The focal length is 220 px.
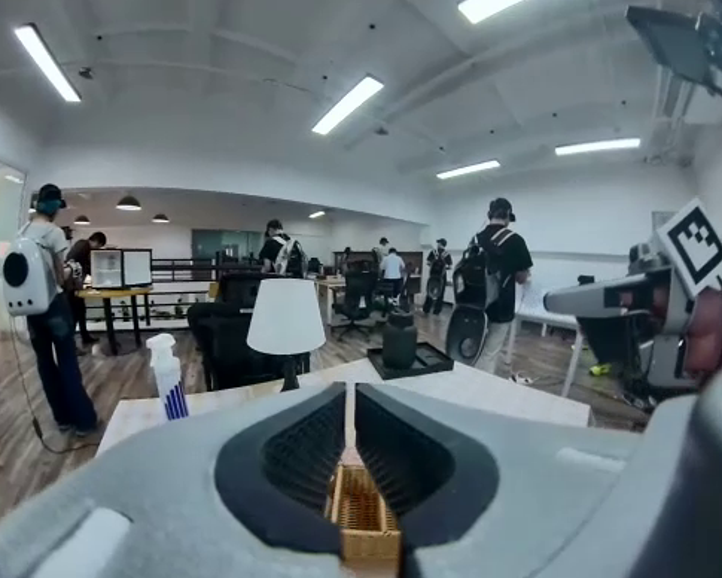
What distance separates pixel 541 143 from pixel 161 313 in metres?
7.319

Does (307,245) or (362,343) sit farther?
(307,245)

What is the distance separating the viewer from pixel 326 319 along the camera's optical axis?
3963 mm

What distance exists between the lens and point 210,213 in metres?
4.304

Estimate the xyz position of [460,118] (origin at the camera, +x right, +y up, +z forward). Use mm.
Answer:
(1570, 2632, 2813)

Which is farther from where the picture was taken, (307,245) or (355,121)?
(307,245)

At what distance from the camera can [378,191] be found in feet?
14.628

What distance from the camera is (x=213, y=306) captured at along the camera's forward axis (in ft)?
2.429

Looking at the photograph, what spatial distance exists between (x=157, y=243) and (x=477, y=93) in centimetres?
659.0

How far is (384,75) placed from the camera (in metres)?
2.188

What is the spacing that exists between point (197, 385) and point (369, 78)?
10.683 feet

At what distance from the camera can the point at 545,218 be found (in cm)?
355.8

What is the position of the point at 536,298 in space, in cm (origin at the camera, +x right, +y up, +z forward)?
(179.7, -11.7, 198.8)

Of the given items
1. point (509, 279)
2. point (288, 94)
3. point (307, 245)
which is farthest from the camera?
point (307, 245)

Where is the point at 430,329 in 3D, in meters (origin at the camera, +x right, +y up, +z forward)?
(1.209, -0.716, 3.805)

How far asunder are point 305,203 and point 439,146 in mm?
2766

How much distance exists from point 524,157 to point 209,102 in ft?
18.188

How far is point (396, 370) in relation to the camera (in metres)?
0.847

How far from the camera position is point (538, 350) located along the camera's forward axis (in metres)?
2.732

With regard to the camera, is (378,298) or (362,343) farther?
(378,298)

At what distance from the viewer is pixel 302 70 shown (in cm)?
214.1

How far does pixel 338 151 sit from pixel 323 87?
1404 millimetres

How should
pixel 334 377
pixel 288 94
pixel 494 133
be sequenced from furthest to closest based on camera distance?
pixel 494 133 > pixel 288 94 > pixel 334 377
